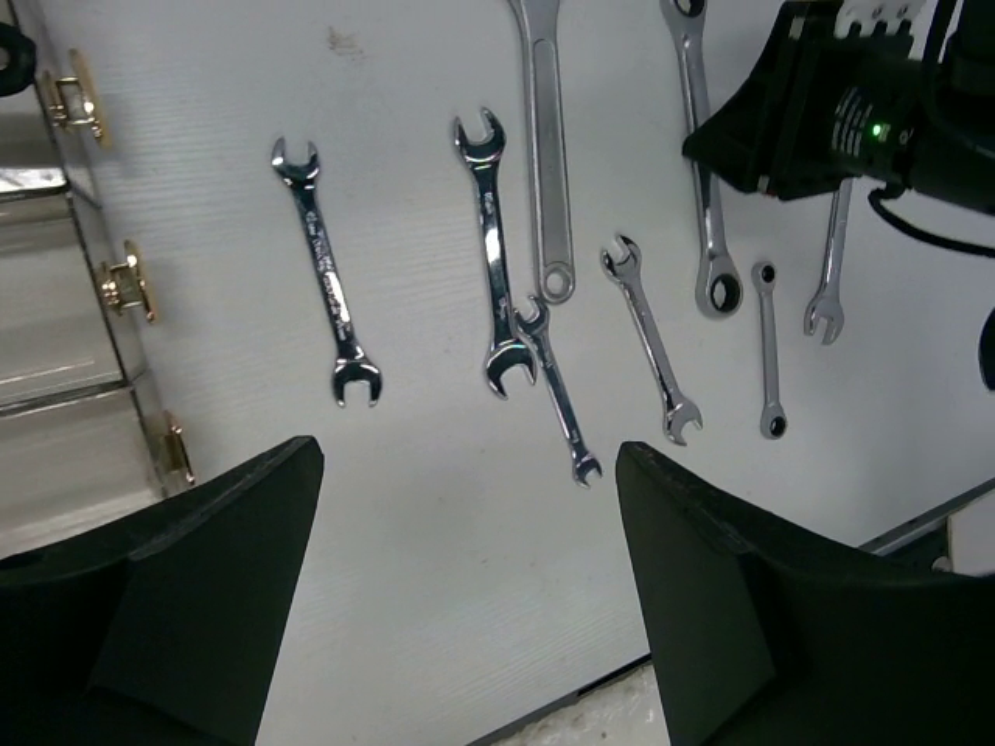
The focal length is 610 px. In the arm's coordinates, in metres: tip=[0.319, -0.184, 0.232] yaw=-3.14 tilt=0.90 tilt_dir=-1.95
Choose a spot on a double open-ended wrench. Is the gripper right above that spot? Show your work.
Double open-ended wrench: pixel (327, 274)
Spot straight below the gripper: (323, 389)
Error right in the picture ≈ 0.002 m
Error up in the picture ≈ 0.063 m
Picture right, in the arm's axes = (cos(yaw), sin(yaw)) = (cos(-3.14), sin(-3.14)) = (-1.000, -0.002)
Picture up, in the arm's axes = (-sin(yaw), cos(yaw)) = (0.002, -1.000)
Move = error right · picture right + error up · picture up = 0.002 · (-1.000, -0.002) + 0.063 · (0.002, -1.000) = (-0.002, -0.063) m
Target = tip + move = (0.319, -0.184) + (-0.002, -0.063) = (0.317, -0.247) m
Distance to move = √((-0.002)² + (-0.063)²) = 0.063 m
Lined up (within 0.02 m)? 0.063 ≥ 0.02, so no
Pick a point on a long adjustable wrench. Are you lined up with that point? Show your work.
Long adjustable wrench: pixel (541, 156)
Spot straight below the gripper: (323, 389)
Error right in the picture ≈ 0.130 m
Error up in the picture ≈ 0.141 m
Picture right, in the arm's axes = (cos(yaw), sin(yaw)) = (cos(-3.14), sin(-3.14)) = (-1.000, -0.002)
Picture up, in the arm's axes = (-sin(yaw), cos(yaw)) = (0.002, -1.000)
Move = error right · picture right + error up · picture up = 0.130 · (-1.000, -0.002) + 0.141 · (0.002, -1.000) = (-0.130, -0.141) m
Target = tip + move = (0.319, -0.184) + (-0.130, -0.141) = (0.189, -0.325) m
Distance to move = √((-0.130)² + (-0.141)²) = 0.192 m
Lined up (within 0.02 m)? 0.192 ≥ 0.02, so no
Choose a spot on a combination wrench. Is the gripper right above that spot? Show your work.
Combination wrench: pixel (496, 257)
Spot straight below the gripper: (323, 389)
Error right in the picture ≈ 0.102 m
Error up in the picture ≈ 0.078 m
Picture right, in the arm's axes = (cos(yaw), sin(yaw)) = (cos(-3.14), sin(-3.14)) = (-1.000, -0.002)
Picture up, in the arm's axes = (-sin(yaw), cos(yaw)) = (0.002, -1.000)
Move = error right · picture right + error up · picture up = 0.102 · (-1.000, -0.002) + 0.078 · (0.002, -1.000) = (-0.102, -0.078) m
Target = tip + move = (0.319, -0.184) + (-0.102, -0.078) = (0.217, -0.262) m
Distance to move = √((-0.102)² + (-0.078)²) = 0.128 m
Lined up (within 0.02 m)? 0.128 ≥ 0.02, so no
